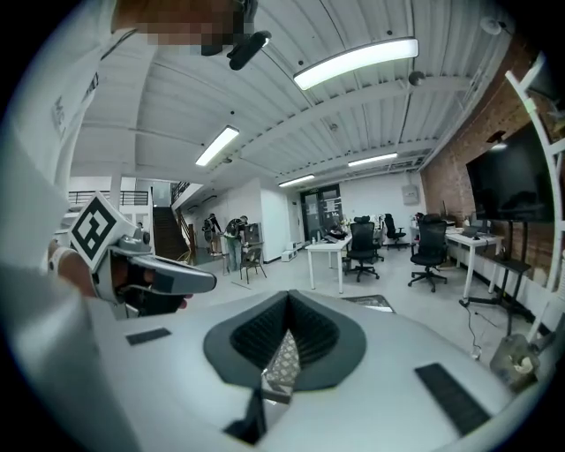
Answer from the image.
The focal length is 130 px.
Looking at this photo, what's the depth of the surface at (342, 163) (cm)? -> 333.0 centimeters.
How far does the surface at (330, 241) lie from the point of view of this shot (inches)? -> 94.4 inches.
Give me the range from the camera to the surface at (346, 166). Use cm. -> 391.4 centimeters.
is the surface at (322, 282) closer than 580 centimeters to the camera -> Yes.
